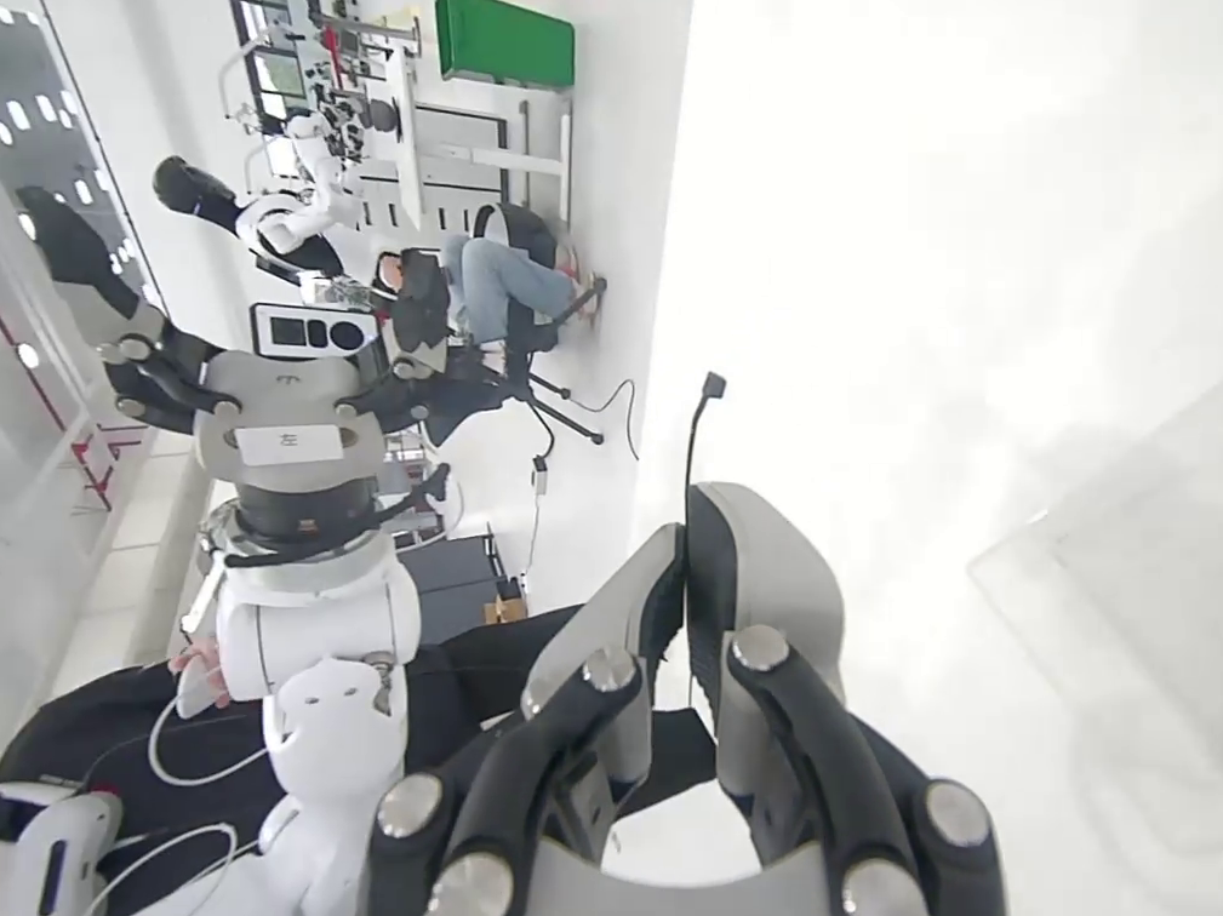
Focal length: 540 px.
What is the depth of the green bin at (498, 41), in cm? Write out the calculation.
True span ≈ 47.5 cm
Edge pixels: (436, 28), (574, 43)
Span in the image = √((574 − 436)² + (43 − 28)²) = 139 px
Depth = focal length × true span / span in the image = 540 × 47.5 / 139 = 184.5 cm
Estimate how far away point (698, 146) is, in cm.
34.9
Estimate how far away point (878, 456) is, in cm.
25.7
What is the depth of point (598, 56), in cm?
191.3
